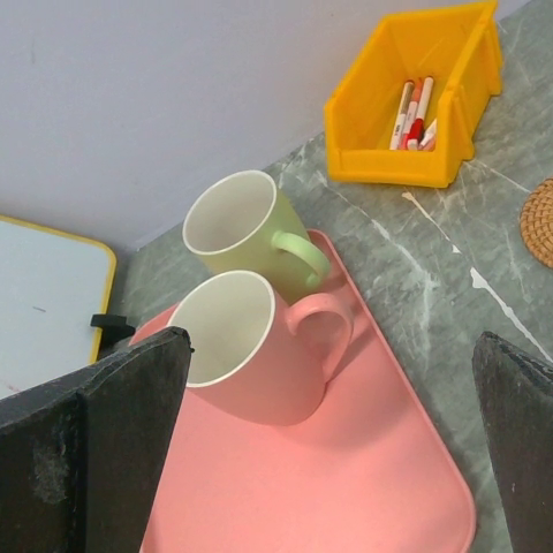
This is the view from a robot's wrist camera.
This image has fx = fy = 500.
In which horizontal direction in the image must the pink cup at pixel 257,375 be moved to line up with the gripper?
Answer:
right
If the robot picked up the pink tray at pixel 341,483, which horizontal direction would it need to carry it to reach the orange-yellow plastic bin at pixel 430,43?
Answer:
right
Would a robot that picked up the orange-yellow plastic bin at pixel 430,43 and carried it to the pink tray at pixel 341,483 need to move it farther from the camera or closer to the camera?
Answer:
closer
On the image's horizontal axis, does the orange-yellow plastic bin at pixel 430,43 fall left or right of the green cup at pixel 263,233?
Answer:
right
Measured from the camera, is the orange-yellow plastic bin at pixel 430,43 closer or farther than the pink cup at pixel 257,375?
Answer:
farther
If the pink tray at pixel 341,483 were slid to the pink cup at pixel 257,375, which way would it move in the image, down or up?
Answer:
up
